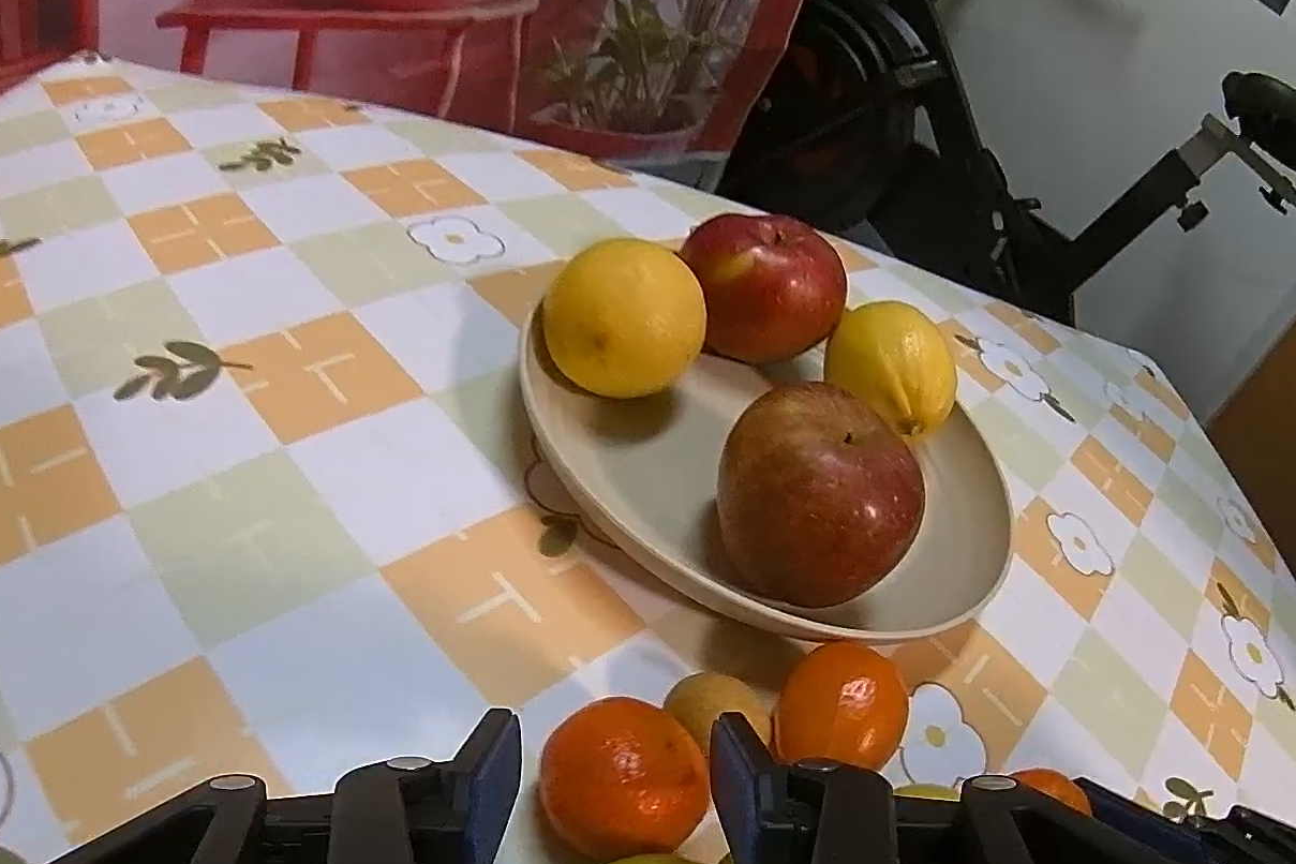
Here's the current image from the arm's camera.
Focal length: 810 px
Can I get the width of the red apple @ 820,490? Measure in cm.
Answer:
6.2 centimetres
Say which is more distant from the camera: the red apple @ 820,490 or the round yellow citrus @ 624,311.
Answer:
the round yellow citrus
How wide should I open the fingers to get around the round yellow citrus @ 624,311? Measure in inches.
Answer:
2.2 inches
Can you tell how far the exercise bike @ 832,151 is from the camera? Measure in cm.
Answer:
122.0 centimetres
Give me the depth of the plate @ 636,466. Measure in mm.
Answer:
270 millimetres
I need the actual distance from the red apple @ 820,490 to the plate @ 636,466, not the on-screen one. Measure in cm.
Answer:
7.5 centimetres
